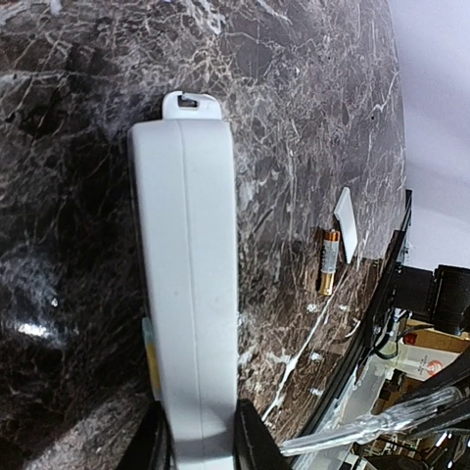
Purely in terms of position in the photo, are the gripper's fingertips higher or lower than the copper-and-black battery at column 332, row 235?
The gripper's fingertips are lower in the photo.

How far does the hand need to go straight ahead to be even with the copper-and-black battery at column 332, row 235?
Looks like 122 mm.

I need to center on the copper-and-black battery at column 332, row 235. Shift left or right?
From what I can see, right.

